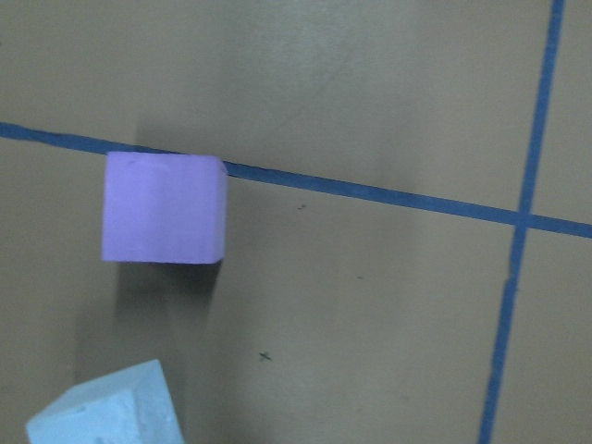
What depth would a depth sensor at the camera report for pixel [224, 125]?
29.5 centimeters

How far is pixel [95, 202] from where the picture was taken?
28.7 centimeters

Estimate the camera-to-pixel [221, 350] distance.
29.2 centimeters

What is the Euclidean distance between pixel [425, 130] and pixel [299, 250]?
12.4 centimeters

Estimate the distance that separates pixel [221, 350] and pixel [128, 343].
6.2 centimeters

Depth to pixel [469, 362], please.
30.5 centimeters

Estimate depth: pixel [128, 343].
28.8 centimeters

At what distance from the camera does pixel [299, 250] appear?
29.7 centimeters

